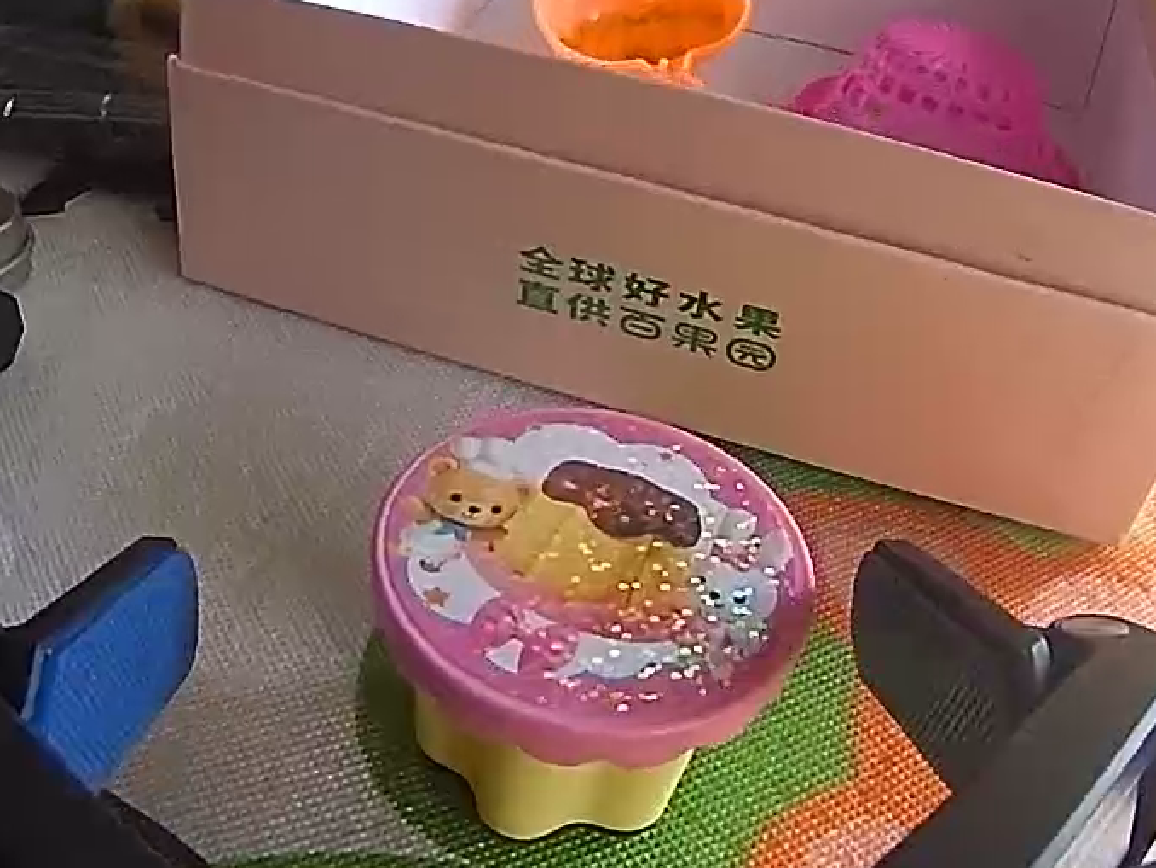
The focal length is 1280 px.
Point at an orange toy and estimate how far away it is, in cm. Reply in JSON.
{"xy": [641, 2], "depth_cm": 35.9}
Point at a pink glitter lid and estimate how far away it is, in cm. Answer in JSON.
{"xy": [590, 607], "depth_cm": 14.8}
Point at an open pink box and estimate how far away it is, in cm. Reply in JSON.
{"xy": [676, 283], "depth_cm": 22.3}
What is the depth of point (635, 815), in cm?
16.2
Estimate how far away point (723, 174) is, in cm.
21.1
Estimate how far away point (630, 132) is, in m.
0.214
